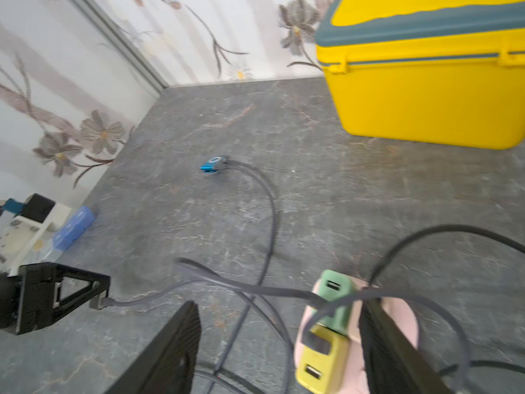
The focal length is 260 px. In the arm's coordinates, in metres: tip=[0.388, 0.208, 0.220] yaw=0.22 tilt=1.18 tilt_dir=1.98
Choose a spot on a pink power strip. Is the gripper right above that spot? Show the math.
Pink power strip: pixel (399, 308)
Spot straight below the gripper: (367, 364)
Error right in the image ≈ 0.040 m
Error up in the image ≈ 0.036 m
Image right, in the arm's axes = (cos(yaw), sin(yaw)) = (cos(0.22), sin(0.22)) = (0.976, 0.218)
Image up, in the arm's axes = (-sin(yaw), cos(yaw)) = (-0.218, 0.976)
Move = error right · image right + error up · image up = 0.040 · (0.976, 0.218) + 0.036 · (-0.218, 0.976) = (0.031, 0.044) m
Goal = tip + move = (0.388, 0.208) + (0.031, 0.044) = (0.419, 0.252) m
Distance to move = √(0.031² + 0.044²) = 0.054 m
Lined up (within 0.02 m)? 0.054 ≥ 0.02, so no
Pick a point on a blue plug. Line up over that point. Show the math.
Blue plug: pixel (216, 164)
Spot straight below the gripper: (367, 364)
Error right in the image ≈ -0.203 m
Error up in the image ≈ 0.280 m
Image right, in the arm's axes = (cos(yaw), sin(yaw)) = (cos(0.22), sin(0.22)) = (0.976, 0.218)
Image up, in the arm's axes = (-sin(yaw), cos(yaw)) = (-0.218, 0.976)
Move = error right · image right + error up · image up = -0.203 · (0.976, 0.218) + 0.280 · (-0.218, 0.976) = (-0.259, 0.229) m
Goal = tip + move = (0.388, 0.208) + (-0.259, 0.229) = (0.129, 0.437) m
Distance to move = √((-0.259)² + 0.229²) = 0.346 m
Lined up before the move (within 0.02 m)? 0.346 ≥ 0.02, so no
